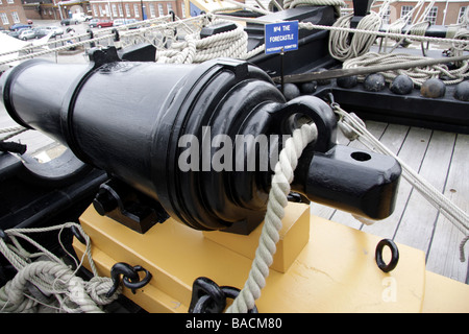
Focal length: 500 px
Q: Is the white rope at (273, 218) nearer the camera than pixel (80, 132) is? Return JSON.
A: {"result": true}
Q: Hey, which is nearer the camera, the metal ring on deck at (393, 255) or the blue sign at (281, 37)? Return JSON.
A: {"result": "metal ring on deck"}
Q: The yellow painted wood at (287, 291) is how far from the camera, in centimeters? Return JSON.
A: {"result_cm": 154.7}
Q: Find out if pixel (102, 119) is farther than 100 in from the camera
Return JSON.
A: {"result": false}
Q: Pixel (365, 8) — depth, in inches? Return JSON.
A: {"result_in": 153.9}
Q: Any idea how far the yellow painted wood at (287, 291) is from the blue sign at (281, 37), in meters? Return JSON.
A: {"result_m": 1.597}
